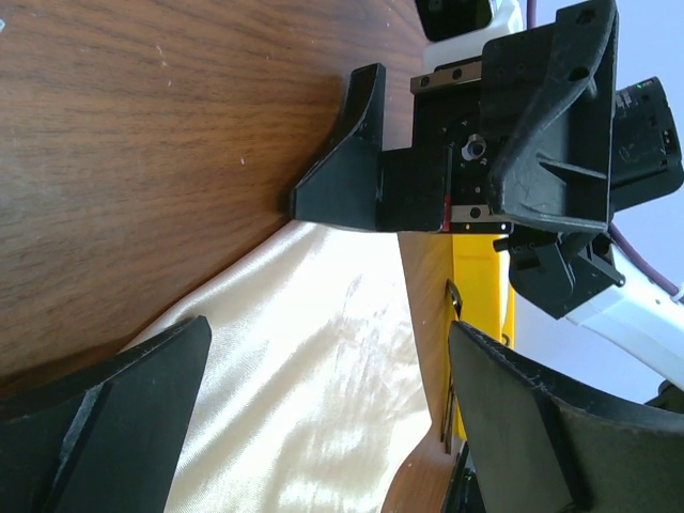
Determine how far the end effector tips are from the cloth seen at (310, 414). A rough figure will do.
4 inches
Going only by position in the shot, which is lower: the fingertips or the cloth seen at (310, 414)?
the cloth seen at (310, 414)
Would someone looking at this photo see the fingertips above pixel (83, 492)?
yes
